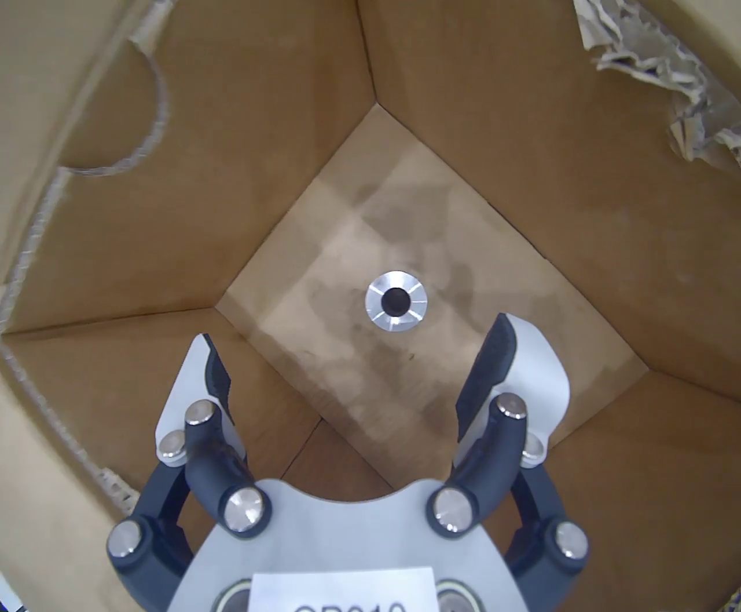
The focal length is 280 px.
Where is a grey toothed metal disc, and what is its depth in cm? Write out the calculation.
Position in the image: (395, 298)
Endpoints: (365, 301), (427, 301)
Size in pixels = 427 - 365 = 62 px
Actual size ≈ 3.8 cm
Distance from the camera = focal length · actual size / size in pixels = 280 · 3.8 / 62 = 17.2 cm
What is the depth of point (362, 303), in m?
0.23
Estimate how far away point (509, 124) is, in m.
0.12
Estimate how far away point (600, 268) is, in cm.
15.1
